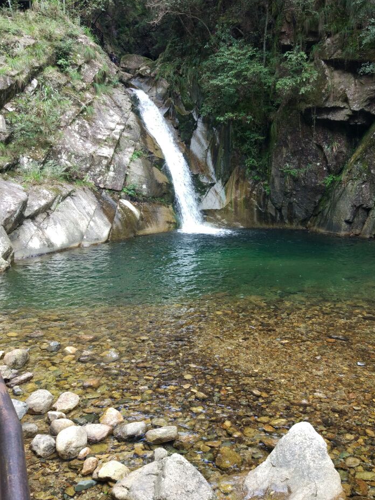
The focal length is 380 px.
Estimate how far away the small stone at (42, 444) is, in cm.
292.8
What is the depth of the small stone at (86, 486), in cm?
262.9
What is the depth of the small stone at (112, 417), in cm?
327.9
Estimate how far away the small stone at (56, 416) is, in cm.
328.1
